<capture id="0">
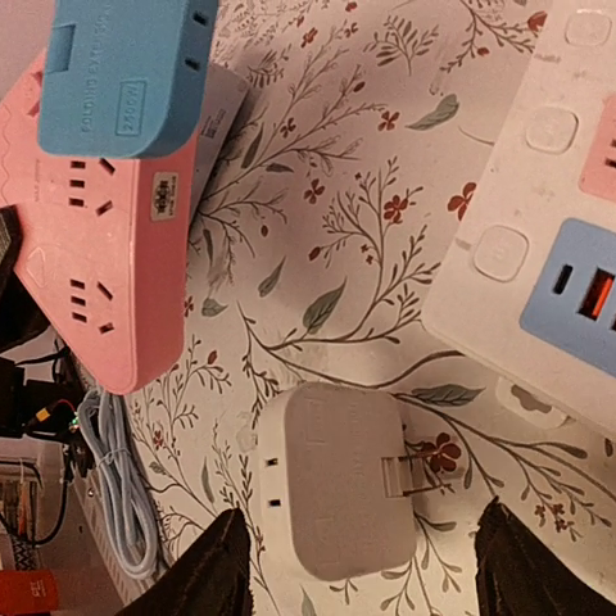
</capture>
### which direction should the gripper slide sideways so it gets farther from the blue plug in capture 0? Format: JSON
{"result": "right"}

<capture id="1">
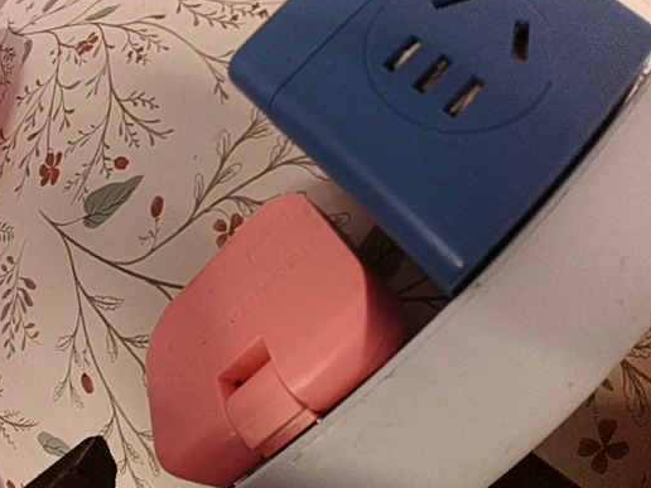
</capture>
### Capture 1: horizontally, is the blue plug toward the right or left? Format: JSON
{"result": "right"}

